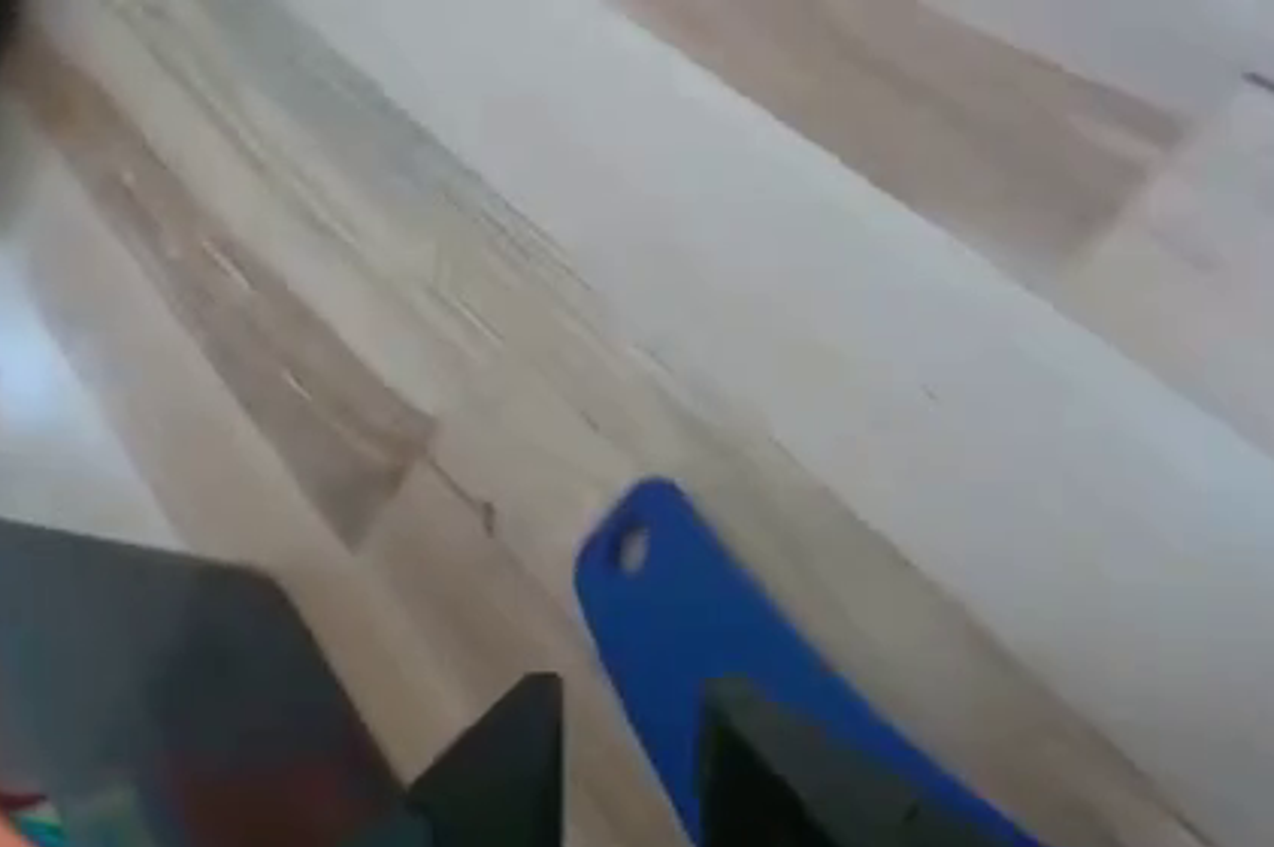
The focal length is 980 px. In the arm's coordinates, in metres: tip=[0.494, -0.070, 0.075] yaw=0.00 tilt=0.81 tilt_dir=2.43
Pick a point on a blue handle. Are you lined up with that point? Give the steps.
Blue handle: pixel (688, 624)
Going straight down, the gripper lands at: (872, 709)
Offset right in the picture ≈ -0.027 m
Offset up in the picture ≈ 0.015 m
Picture right, in the arm's axes = (cos(yaw), sin(yaw)) = (cos(0.00), sin(0.00)) = (1.000, 0.000)
Picture up, in the arm's axes = (-sin(yaw), cos(yaw)) = (0.000, 1.000)
Move = offset right × picture right + offset up × picture up = -0.027 × (1.000, 0.000) + 0.015 × (0.000, 1.000) = (-0.027, 0.015) m
New position = tip + move = (0.494, -0.070) + (-0.027, 0.015) = (0.467, -0.055) m
Distance to move = √((-0.027)² + 0.015²) = 0.031 m
Lined up (within 0.02 m)? 0.031 ≥ 0.02, so no
